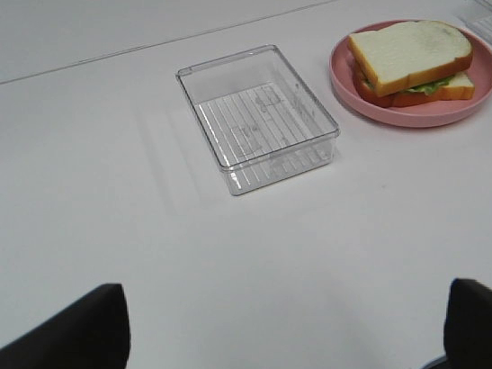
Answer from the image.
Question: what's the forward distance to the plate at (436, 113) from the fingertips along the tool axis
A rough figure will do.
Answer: About 0.41 metres.

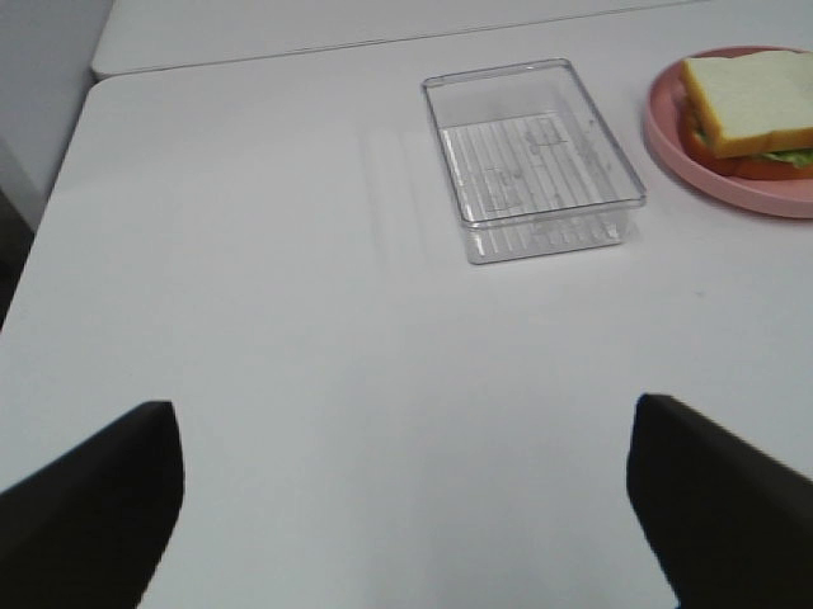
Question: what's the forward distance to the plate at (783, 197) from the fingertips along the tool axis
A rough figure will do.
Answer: About 0.35 metres.

